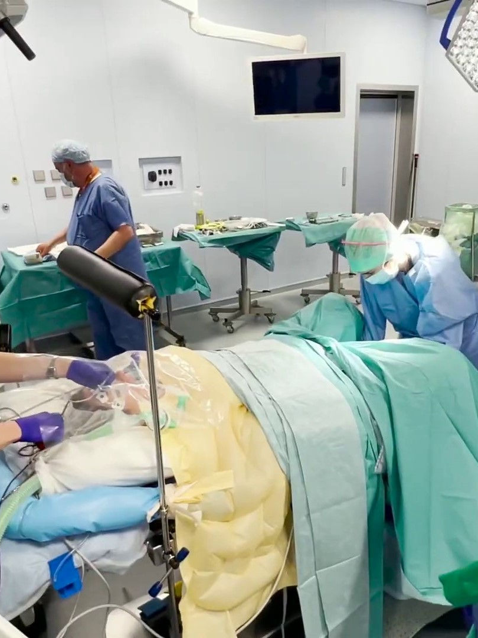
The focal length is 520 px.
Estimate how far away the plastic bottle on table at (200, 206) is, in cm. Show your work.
Edge pixels: (197, 185), (200, 225)
Physical size ≈ 33.8 cm
Size in pixels = sqrt((200 - 197)^2 + (225 - 185)^2) = 40 px
Depth = focal length * physical size / size in pixels = 520 * 33.8 / 40 = 439.4 cm
